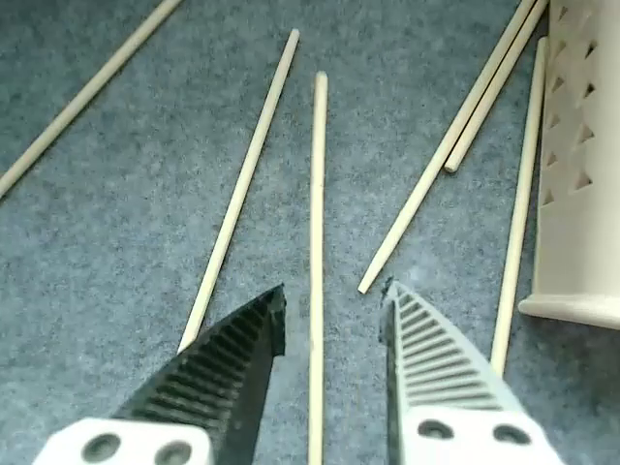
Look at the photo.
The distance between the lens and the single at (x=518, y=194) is 23.7 cm.
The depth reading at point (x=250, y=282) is 22.8 cm.
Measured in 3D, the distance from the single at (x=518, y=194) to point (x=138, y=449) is 22.5 cm.
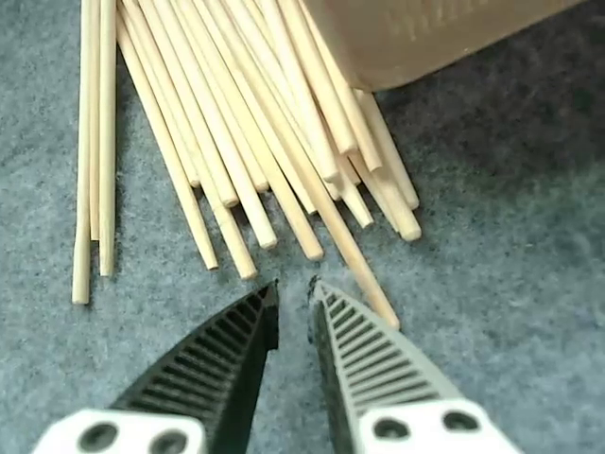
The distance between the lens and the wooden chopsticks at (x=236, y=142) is 14.0 cm.
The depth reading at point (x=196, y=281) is 14.7 cm.
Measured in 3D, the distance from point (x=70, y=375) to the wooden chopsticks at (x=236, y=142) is 10.4 cm.
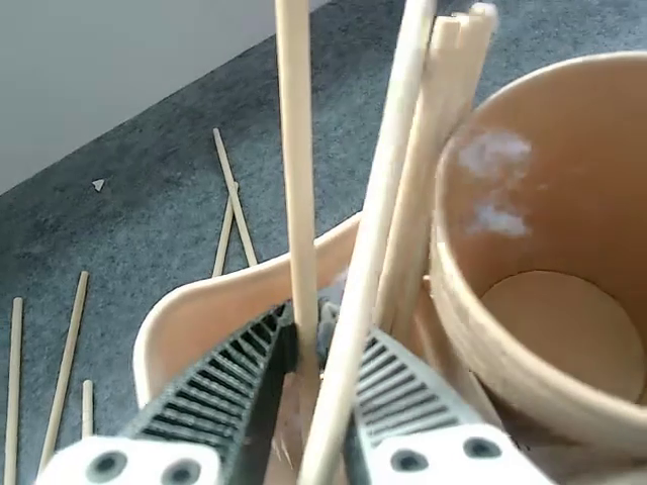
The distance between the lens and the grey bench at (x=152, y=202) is 34.3 cm.
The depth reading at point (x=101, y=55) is 37.7 cm.
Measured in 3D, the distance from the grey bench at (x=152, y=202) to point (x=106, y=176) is 5.3 cm.
